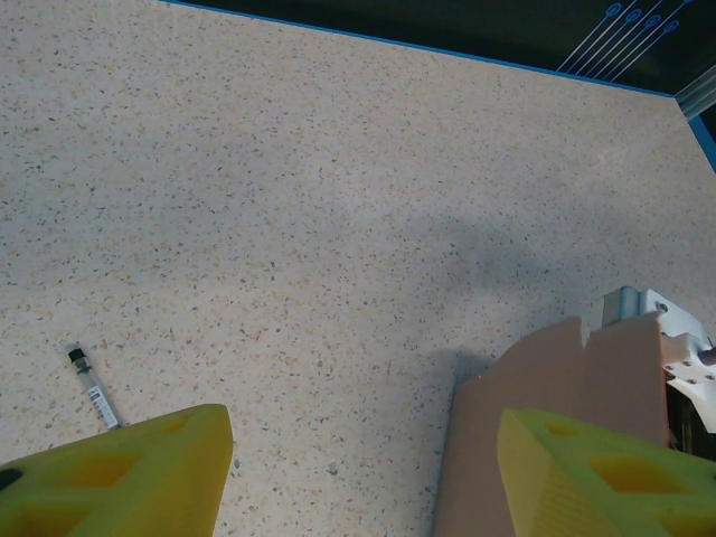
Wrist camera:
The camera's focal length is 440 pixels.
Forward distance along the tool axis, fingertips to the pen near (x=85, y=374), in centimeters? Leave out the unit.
13.3
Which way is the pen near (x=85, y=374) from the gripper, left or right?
left
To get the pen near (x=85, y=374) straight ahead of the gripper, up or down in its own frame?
down
